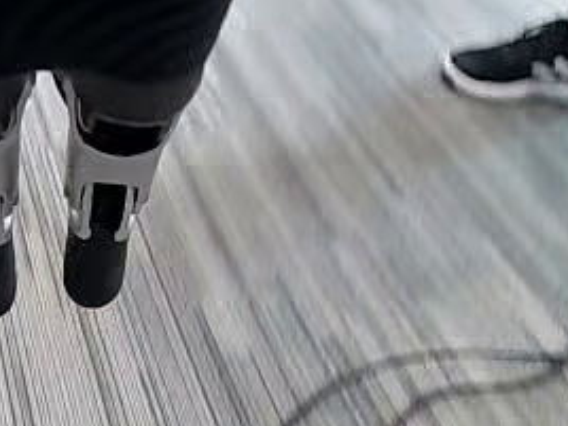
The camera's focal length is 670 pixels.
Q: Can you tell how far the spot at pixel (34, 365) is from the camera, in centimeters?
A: 58.2
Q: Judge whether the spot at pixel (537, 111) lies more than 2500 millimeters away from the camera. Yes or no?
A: no
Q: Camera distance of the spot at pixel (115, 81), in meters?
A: 0.066
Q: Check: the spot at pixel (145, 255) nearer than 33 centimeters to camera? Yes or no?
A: no
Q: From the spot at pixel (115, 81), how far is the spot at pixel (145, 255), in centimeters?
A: 65.0
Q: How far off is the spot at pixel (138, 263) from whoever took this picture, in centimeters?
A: 69.1
